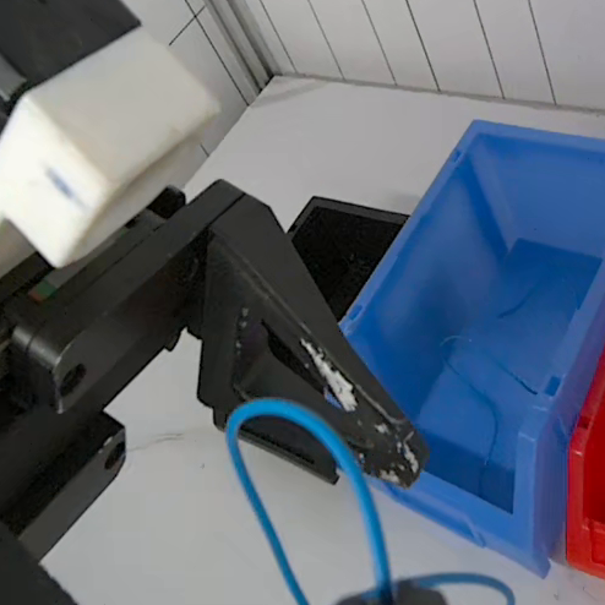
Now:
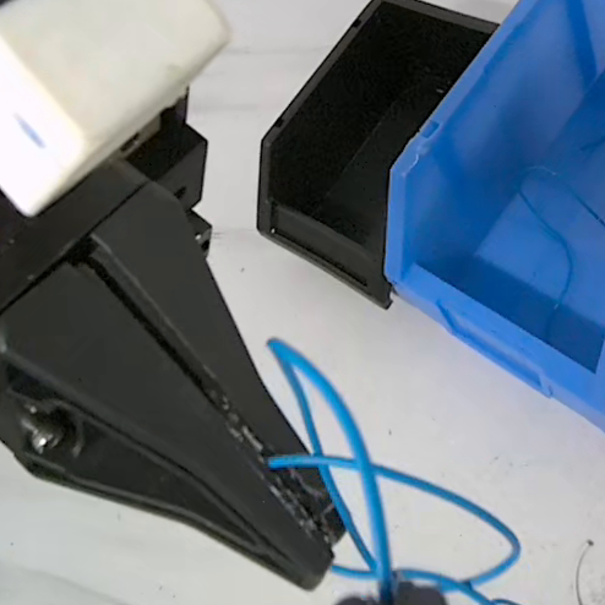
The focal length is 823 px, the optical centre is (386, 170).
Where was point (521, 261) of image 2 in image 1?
[453, 425]
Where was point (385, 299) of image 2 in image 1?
[331, 475]
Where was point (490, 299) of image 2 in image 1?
[426, 462]
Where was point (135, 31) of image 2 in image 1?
moved
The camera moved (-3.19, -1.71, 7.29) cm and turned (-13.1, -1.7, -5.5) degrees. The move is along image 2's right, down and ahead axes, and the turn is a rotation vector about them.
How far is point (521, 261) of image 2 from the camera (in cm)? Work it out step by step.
Same point in image 1: (453, 425)
Lens distortion: small, but non-square pixels can throw off triangulation
Depth by eye ≈ 52.5 cm
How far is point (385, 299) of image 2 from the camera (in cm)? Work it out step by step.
Same point in image 1: (331, 475)
Lens distortion: small, but non-square pixels can throw off triangulation
Depth by eye ≈ 51.5 cm
